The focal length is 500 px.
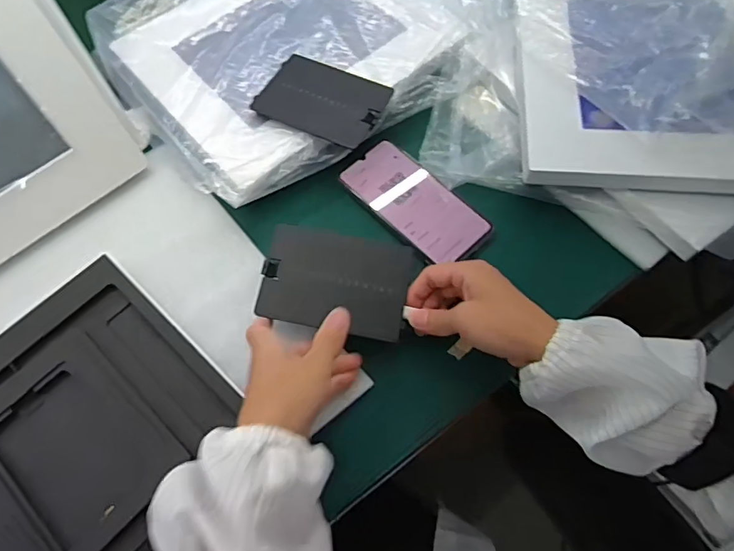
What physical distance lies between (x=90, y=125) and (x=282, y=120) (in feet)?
0.571

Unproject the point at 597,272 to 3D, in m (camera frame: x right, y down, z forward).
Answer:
(0.213, -0.003, 0.475)

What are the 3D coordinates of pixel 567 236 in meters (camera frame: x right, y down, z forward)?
(0.193, -0.037, 0.495)

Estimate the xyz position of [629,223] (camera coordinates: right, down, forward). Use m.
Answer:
(0.237, -0.047, 0.467)

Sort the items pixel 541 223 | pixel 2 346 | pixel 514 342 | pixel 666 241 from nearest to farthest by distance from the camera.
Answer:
pixel 514 342 → pixel 2 346 → pixel 666 241 → pixel 541 223

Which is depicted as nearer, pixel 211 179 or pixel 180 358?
pixel 180 358

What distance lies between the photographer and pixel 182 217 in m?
0.472

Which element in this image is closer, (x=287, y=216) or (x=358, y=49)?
(x=287, y=216)

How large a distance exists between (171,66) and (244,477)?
435mm

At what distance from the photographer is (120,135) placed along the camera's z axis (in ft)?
1.504

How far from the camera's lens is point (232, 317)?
423 mm

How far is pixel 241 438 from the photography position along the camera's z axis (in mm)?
274

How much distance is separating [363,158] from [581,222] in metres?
0.217

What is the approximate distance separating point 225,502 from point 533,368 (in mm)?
217

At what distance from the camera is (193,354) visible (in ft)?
1.304

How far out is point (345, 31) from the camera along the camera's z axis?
535mm

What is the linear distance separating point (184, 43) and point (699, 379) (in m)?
0.549

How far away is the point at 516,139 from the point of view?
48.5 cm

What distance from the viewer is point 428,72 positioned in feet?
1.705

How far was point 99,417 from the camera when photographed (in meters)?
0.377

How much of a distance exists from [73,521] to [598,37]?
1.993ft

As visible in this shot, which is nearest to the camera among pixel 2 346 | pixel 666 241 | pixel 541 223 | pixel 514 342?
pixel 514 342

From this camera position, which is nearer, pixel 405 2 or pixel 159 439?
pixel 159 439
